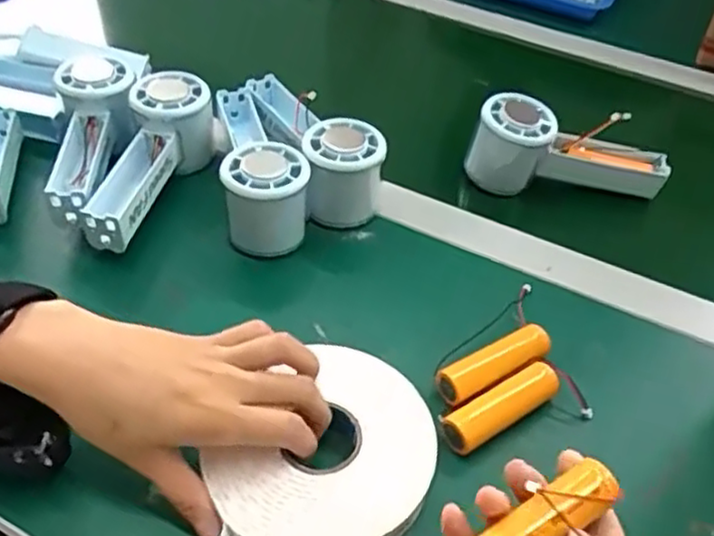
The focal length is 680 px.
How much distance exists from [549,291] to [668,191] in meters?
0.427

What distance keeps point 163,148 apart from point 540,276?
0.286 m

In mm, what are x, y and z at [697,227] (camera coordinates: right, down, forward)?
(406, -48, 814)

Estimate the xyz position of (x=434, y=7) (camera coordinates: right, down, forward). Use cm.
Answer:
(8.9, -29.9, 78.2)

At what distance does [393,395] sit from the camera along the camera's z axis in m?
0.419

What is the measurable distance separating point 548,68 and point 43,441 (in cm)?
62.5

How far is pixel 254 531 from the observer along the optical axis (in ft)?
1.027

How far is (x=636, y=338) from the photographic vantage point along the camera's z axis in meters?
0.441

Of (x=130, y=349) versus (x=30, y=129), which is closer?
(x=130, y=349)

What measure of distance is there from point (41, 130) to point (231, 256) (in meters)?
0.201

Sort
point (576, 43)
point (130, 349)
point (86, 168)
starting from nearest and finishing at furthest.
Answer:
point (130, 349)
point (86, 168)
point (576, 43)

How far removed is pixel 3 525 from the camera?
0.332 metres

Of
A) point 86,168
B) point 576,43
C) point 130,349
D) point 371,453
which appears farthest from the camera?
point 576,43

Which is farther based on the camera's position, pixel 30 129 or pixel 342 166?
pixel 30 129

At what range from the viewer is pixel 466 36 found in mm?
766

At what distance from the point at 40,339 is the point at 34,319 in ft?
0.039

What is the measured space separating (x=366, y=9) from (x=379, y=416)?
22.17 inches

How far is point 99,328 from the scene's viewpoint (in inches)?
13.00

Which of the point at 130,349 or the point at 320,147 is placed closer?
the point at 130,349

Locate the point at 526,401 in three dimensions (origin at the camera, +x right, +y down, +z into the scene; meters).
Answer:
(0.096, 0.075, 0.385)

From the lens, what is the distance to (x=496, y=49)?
0.759 metres

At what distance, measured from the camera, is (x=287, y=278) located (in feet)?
1.505

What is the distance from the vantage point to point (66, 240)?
0.461 m
